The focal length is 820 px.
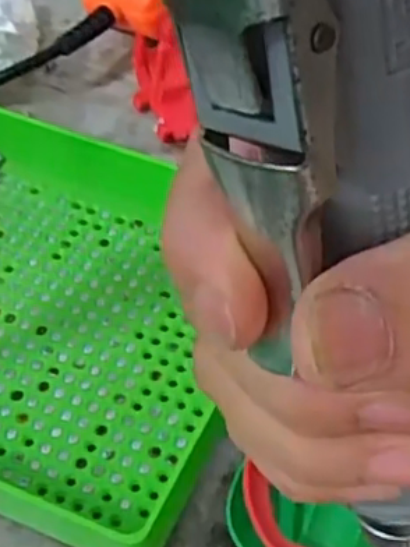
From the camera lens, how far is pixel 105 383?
0.297m

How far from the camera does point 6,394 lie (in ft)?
0.974

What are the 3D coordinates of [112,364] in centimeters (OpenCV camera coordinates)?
(-3.4, 3.4, 30.2)

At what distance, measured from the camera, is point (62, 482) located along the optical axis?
27.6 centimetres

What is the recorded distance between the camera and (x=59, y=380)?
0.300 metres

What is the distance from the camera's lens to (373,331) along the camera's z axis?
0.112 meters

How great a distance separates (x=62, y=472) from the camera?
0.277m

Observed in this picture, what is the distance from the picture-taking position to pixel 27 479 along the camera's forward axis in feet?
0.904

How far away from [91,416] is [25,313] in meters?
0.055

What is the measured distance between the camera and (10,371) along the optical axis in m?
0.303

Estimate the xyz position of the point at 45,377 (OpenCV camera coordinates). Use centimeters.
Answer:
(-5.8, 3.8, 30.1)

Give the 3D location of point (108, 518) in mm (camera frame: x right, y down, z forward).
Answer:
(-32, 80, 265)

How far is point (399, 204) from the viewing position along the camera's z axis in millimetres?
121

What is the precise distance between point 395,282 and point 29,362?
0.213m
